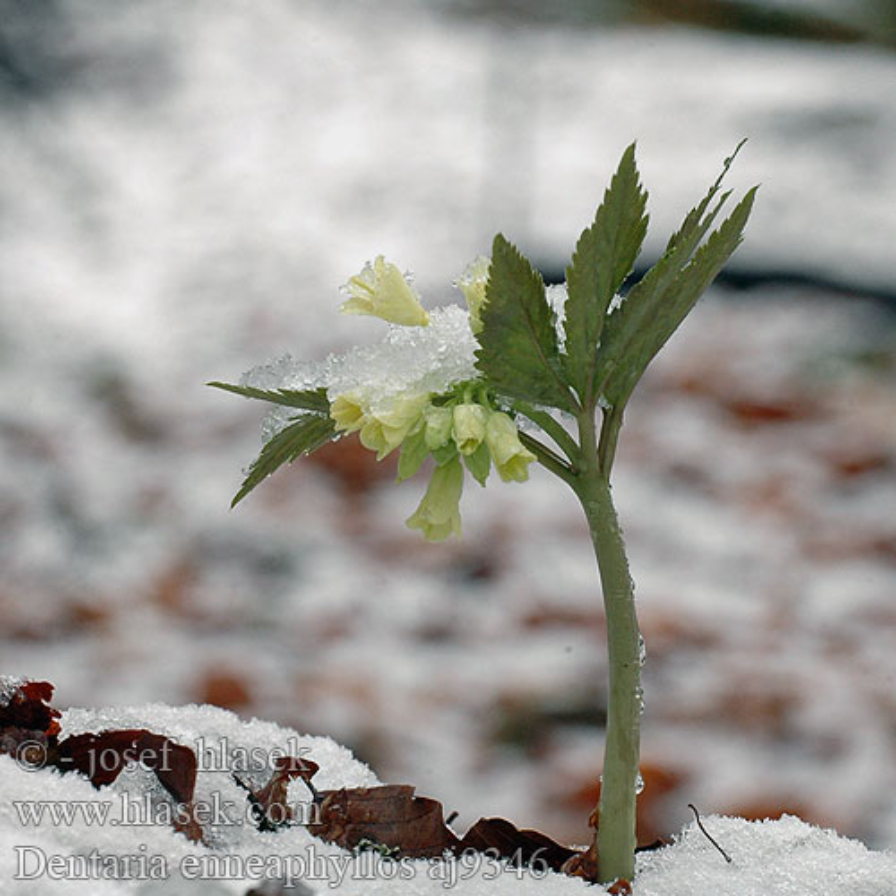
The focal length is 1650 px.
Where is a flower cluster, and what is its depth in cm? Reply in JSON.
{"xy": [429, 411], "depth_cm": 34.6}
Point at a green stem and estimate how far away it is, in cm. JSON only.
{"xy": [620, 665], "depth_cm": 36.1}
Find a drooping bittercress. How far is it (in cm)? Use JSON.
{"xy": [511, 382], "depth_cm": 33.8}
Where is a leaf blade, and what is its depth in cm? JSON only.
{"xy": [603, 269], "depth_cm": 33.7}
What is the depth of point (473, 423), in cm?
33.9
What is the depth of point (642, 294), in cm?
33.5
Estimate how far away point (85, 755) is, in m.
0.392
